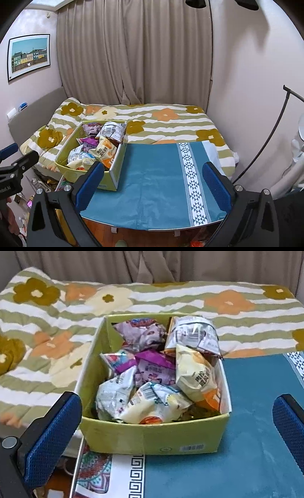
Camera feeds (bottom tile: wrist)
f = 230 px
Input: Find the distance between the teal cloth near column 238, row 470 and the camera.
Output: About 37 centimeters from the camera.
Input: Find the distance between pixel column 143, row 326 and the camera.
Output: About 46 centimeters from the camera.
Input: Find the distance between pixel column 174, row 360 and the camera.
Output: About 44 centimeters from the camera.
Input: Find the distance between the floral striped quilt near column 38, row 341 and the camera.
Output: About 97 centimeters from the camera.
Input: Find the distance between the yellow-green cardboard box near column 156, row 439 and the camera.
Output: About 36 centimeters from the camera.
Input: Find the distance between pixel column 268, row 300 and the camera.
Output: About 118 centimeters from the camera.
